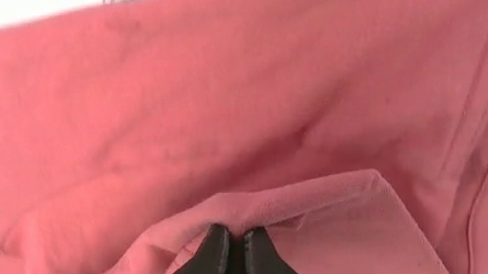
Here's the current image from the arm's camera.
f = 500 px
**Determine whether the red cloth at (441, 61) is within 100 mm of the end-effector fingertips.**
yes

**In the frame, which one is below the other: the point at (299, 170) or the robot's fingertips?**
the robot's fingertips

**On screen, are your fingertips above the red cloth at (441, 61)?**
no

